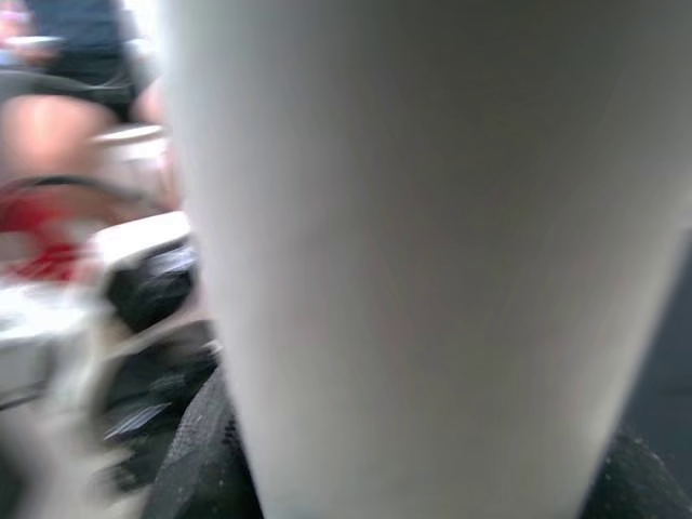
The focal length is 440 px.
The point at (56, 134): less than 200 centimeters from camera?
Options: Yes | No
Yes
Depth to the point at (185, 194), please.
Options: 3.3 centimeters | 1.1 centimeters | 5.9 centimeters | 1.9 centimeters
5.9 centimeters
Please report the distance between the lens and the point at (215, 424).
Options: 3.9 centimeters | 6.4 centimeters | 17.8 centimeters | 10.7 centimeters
6.4 centimeters
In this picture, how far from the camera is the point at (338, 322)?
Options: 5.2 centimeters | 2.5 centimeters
5.2 centimeters
